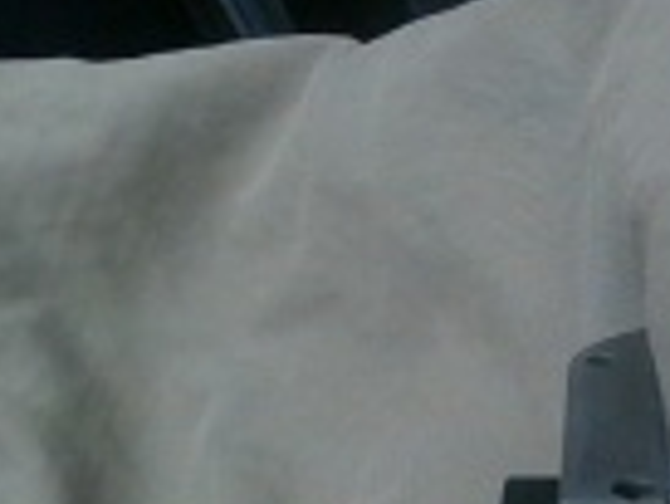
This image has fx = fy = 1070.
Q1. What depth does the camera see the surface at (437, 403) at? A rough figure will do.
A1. 6 in

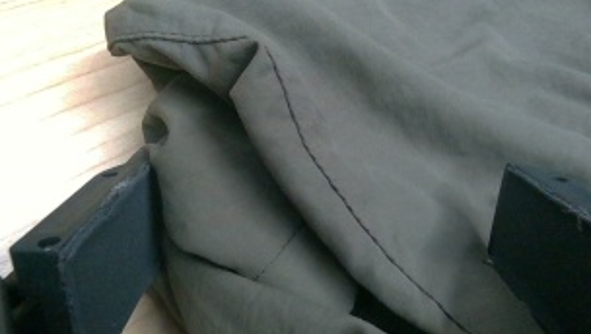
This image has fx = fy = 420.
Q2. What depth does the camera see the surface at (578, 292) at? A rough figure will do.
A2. 3 in

